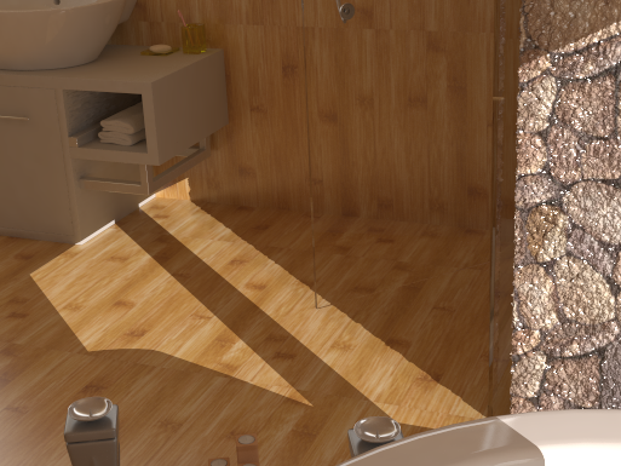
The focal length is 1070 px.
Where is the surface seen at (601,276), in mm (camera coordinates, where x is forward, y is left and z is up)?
(2144, -581, -87)

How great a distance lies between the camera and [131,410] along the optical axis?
8.43 ft

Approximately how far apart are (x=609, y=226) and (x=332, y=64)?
956mm

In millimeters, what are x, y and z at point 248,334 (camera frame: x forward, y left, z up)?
(2916, 167, -275)

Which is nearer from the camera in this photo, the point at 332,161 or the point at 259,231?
the point at 332,161

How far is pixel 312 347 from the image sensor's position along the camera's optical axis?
2.83m

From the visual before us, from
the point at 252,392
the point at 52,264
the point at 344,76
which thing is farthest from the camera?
the point at 52,264

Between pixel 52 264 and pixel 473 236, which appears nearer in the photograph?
pixel 473 236

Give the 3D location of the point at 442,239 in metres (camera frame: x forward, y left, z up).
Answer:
(3.12, -0.38, -0.02)

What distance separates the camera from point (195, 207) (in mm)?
3883

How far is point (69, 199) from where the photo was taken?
11.6ft

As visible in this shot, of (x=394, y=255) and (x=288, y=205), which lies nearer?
(x=394, y=255)

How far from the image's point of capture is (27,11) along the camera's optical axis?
333cm

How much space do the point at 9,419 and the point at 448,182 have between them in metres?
1.36

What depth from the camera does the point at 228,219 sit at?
3753 mm

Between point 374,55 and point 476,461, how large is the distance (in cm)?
187

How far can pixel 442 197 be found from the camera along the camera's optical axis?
3.08 metres

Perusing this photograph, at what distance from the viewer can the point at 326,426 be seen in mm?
2464

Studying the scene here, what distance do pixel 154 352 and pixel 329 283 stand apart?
517mm

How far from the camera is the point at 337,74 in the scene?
110 inches

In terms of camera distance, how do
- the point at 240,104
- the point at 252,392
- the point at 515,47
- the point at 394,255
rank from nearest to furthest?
1. the point at 515,47
2. the point at 252,392
3. the point at 394,255
4. the point at 240,104

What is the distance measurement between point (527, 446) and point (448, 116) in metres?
1.97

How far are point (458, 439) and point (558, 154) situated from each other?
1.08m
